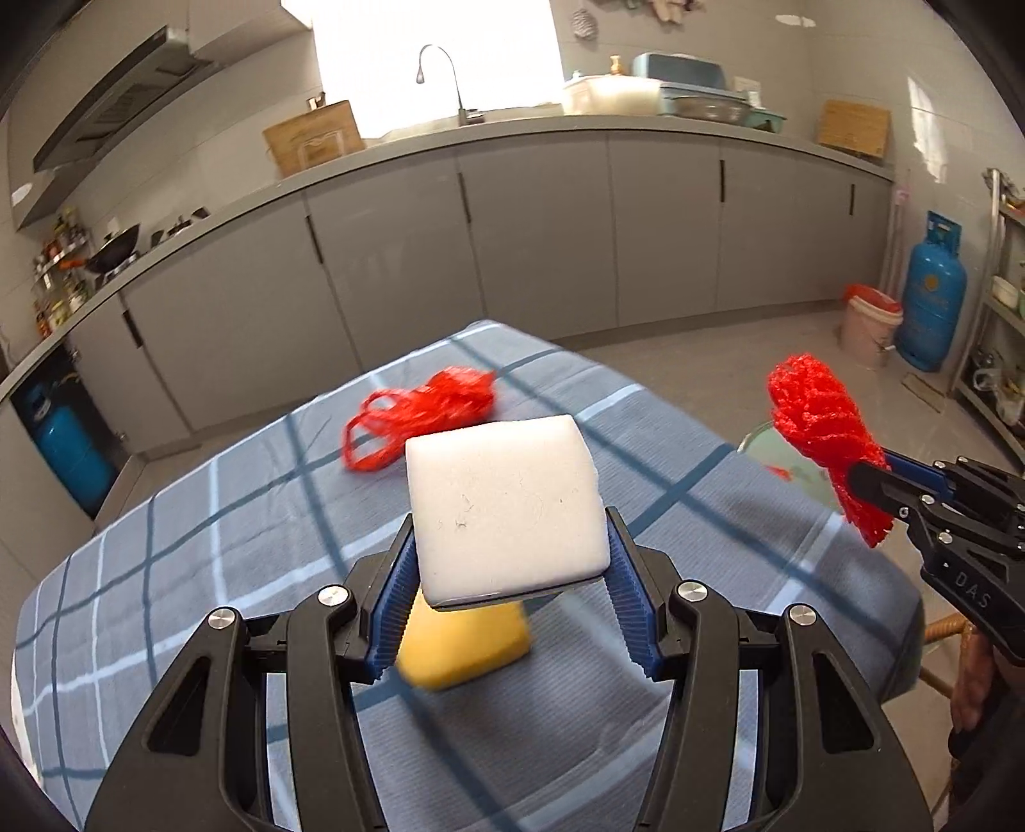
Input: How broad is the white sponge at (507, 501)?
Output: The span of the white sponge at (507, 501) from edge to edge is 5.4 centimetres.
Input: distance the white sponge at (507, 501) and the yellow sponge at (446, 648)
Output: Straight-line distance, the white sponge at (507, 501) to the yellow sponge at (446, 648): 10.8 centimetres.
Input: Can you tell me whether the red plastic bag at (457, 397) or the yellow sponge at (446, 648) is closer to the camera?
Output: In this photo, of the red plastic bag at (457, 397) and the yellow sponge at (446, 648), the one closer to the camera is the yellow sponge.
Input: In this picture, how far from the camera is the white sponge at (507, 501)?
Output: Measured from the camera, the white sponge at (507, 501) is 11.0 centimetres away.
